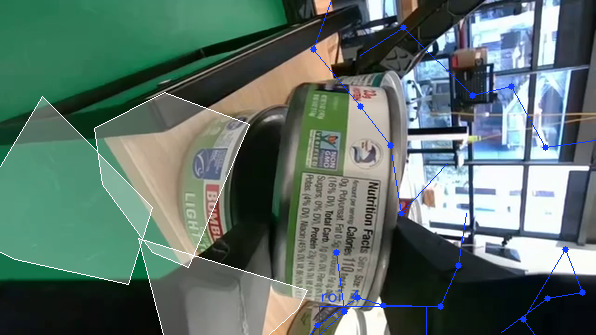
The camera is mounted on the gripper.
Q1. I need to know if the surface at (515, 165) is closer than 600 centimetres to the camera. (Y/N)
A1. Y

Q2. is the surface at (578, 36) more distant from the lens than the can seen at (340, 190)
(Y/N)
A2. Y

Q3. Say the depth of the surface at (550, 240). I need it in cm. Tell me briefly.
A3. Around 373 centimetres.

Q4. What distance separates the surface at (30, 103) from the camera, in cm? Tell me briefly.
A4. It's roughly 21 centimetres from the lens.

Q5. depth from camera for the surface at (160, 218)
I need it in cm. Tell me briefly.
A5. Its depth is about 13 centimetres.

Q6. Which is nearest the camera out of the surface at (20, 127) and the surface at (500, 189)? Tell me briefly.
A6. The surface at (20, 127) is closer.

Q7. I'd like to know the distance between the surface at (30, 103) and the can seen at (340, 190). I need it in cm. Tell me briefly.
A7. ~24 centimetres

